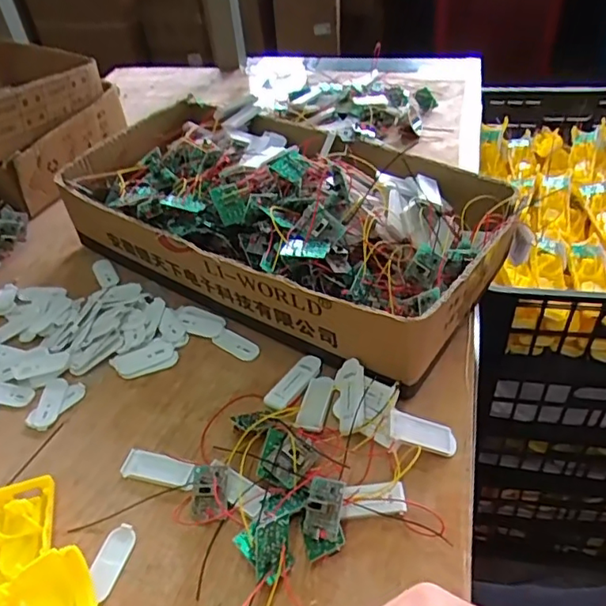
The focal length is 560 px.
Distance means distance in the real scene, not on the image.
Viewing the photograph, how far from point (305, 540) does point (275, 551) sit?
0.03m

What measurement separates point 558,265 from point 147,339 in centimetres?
52.4

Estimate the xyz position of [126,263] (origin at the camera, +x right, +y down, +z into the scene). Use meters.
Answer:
(-0.183, -0.041, 0.582)

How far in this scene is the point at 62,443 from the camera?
0.43 m

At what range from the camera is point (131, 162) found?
2.124 ft

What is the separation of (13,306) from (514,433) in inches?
27.08

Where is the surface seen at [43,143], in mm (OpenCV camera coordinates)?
(-303, -186, 655)

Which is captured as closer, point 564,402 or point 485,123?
point 564,402

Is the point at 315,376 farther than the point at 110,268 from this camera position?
No

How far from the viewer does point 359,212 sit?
1.597 ft

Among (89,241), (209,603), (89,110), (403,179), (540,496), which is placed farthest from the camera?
(540,496)

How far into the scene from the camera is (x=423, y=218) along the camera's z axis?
0.51 metres

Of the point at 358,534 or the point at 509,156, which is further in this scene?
the point at 509,156

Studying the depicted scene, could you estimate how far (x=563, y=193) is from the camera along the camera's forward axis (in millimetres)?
830

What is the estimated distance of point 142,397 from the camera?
1.509 ft

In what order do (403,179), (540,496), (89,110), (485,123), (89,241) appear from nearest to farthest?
1. (403,179)
2. (89,241)
3. (89,110)
4. (540,496)
5. (485,123)

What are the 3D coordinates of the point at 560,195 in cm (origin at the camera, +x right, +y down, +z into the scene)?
(38.1, -16.0, 83.3)

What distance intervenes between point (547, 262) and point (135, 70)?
30.95 inches

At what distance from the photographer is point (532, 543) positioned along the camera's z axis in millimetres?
1047

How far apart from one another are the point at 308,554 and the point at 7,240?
1.527 ft

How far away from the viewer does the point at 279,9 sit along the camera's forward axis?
259.8 centimetres

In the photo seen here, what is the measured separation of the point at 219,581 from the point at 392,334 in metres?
0.19

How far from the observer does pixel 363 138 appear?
58.7 cm
